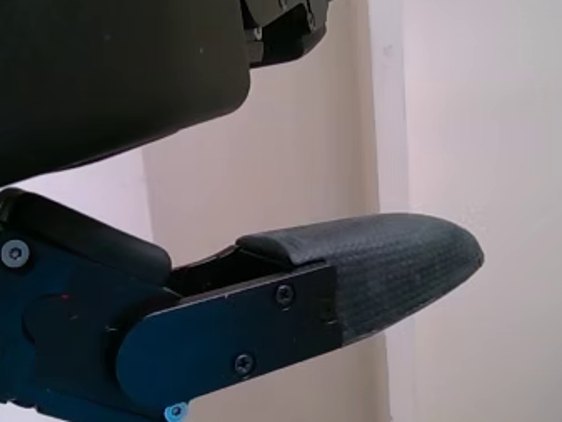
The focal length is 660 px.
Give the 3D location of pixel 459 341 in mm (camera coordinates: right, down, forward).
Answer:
(153, 114, 588)

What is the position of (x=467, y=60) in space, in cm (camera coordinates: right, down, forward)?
(14.3, -11.6, 53.8)

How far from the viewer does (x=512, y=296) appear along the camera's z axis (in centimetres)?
58.1

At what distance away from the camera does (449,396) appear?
0.599 metres

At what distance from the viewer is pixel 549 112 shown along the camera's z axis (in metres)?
0.548

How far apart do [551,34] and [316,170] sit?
204 millimetres

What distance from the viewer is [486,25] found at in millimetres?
533

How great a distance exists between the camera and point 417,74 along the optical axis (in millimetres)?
539

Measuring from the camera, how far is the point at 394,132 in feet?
1.674

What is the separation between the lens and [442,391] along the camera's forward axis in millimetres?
598

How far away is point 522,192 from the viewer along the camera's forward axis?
22.10 inches

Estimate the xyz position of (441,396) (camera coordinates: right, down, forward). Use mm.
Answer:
(142, 166, 599)

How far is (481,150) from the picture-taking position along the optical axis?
1.813 ft
